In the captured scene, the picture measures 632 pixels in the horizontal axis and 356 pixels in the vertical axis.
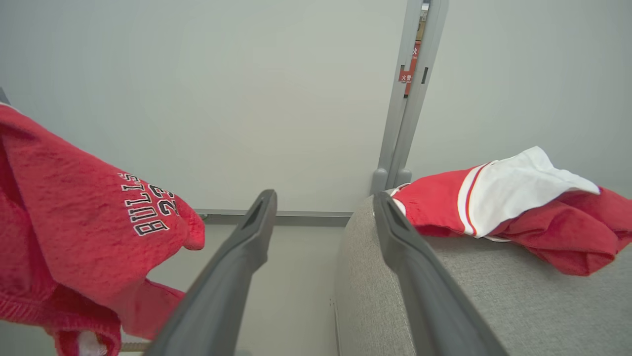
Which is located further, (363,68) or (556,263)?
(363,68)

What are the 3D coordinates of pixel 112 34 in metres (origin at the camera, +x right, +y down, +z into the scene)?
(-0.452, -0.360, 0.507)

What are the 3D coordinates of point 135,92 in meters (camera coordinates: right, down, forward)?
(-0.445, -0.258, 0.578)

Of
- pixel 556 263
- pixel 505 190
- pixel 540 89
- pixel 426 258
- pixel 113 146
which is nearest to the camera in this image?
pixel 426 258

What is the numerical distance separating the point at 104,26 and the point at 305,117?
0.481 m

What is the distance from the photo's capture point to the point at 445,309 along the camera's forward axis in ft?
0.193

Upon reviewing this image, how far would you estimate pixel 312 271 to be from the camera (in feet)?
2.290

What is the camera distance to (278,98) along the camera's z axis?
0.591m

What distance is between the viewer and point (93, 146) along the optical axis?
2.137 ft

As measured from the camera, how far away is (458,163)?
2.246 ft

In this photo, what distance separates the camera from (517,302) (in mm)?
217

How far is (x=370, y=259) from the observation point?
0.323 m

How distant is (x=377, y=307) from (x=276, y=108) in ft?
1.672

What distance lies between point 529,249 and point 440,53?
478 mm

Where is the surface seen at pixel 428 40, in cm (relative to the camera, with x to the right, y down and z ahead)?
(24.5, -34.6, 52.3)

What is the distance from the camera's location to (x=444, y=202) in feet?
0.939

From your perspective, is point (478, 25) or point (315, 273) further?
point (315, 273)

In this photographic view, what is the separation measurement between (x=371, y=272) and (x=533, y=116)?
65.1cm

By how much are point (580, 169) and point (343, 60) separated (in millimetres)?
777

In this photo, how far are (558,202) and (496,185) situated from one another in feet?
0.212

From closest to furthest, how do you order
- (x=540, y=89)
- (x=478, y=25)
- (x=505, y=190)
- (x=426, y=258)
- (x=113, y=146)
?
(x=426, y=258), (x=505, y=190), (x=478, y=25), (x=540, y=89), (x=113, y=146)

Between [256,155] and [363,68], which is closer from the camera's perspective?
[363,68]

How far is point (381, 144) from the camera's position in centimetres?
65.5
